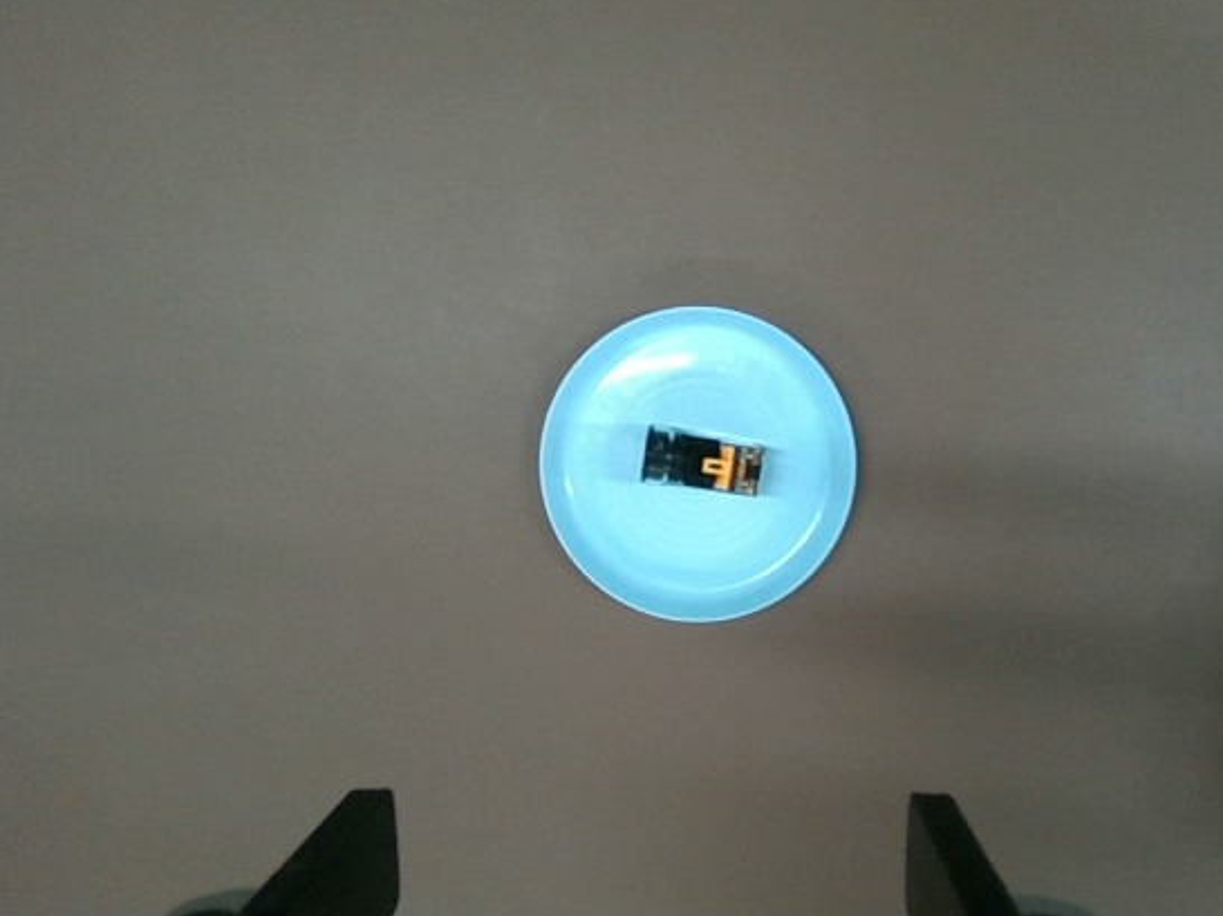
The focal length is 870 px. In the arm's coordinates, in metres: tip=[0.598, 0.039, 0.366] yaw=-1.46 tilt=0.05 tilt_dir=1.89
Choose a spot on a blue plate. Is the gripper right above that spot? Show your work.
Blue plate: at (686, 554)
Spot straight below the gripper: (722, 555)
Gap right in the image ≈ -0.022 m
Gap up in the image ≈ 0.001 m
Image right, in the arm's axes = (cos(yaw), sin(yaw)) = (cos(-1.46), sin(-1.46)) = (0.111, -0.994)
Image up, in the arm's axes = (-sin(yaw), cos(yaw)) = (0.994, 0.111)
Move = gap right × image right + gap up × image up = -0.022 × (0.111, -0.994) + 0.001 × (0.994, 0.111) = (-0.001, 0.022) m
Goal = tip + move = (0.598, 0.039) + (-0.001, 0.022) = (0.597, 0.061) m
Distance to move = √((-0.001)² + 0.022²) = 0.022 m
Lined up (within 0.02 m)? 0.022 ≥ 0.02, so no
